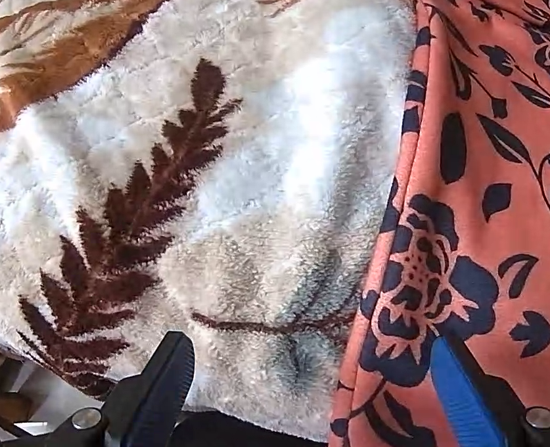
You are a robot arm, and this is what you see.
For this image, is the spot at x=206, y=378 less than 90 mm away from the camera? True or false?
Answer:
false
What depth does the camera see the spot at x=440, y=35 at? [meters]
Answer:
0.160
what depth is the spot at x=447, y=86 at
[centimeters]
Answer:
15.8
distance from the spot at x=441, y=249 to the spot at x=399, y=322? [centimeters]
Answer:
3.4
